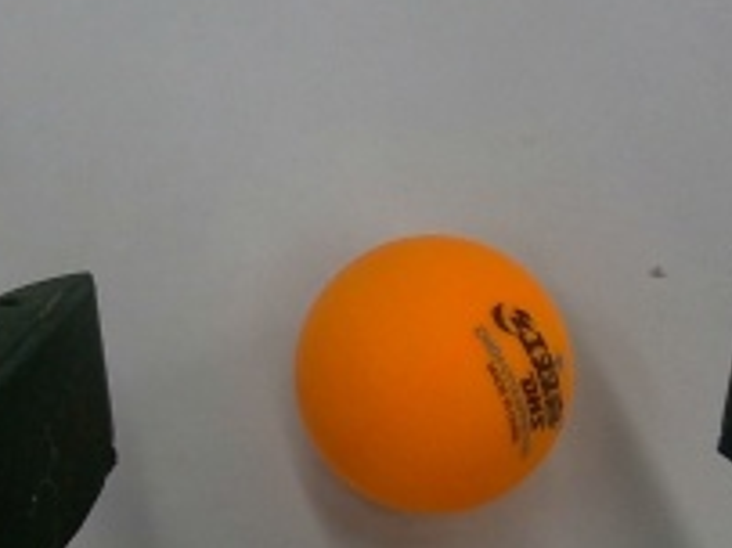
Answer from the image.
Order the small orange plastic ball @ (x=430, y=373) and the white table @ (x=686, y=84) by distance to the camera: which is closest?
small orange plastic ball
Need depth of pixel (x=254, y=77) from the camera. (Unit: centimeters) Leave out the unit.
16
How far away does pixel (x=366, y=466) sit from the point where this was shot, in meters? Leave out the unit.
0.11
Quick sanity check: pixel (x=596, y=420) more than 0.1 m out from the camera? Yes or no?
Yes
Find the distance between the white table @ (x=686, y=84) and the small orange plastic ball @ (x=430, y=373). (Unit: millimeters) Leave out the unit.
92
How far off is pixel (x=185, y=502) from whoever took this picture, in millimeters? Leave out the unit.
130
